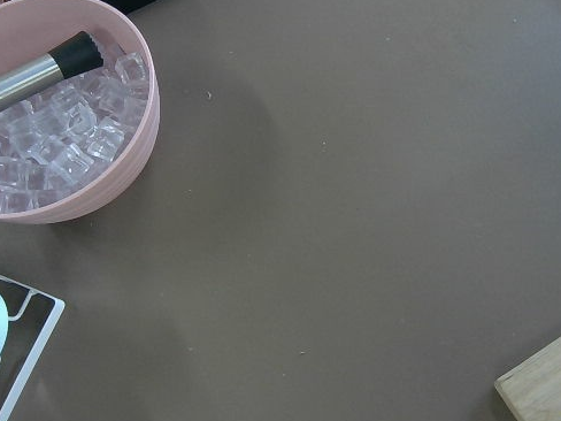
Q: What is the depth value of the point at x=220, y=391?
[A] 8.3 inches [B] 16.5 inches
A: B
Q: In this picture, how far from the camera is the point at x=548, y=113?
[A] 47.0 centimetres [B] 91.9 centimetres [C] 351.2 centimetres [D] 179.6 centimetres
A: A
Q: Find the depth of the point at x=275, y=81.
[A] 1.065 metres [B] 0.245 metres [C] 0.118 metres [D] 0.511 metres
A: D
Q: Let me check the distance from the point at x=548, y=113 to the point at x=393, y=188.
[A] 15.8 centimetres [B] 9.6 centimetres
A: A
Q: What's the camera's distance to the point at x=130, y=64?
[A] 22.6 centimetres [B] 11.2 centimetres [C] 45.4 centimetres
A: C
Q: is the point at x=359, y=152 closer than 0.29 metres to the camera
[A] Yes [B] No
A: B
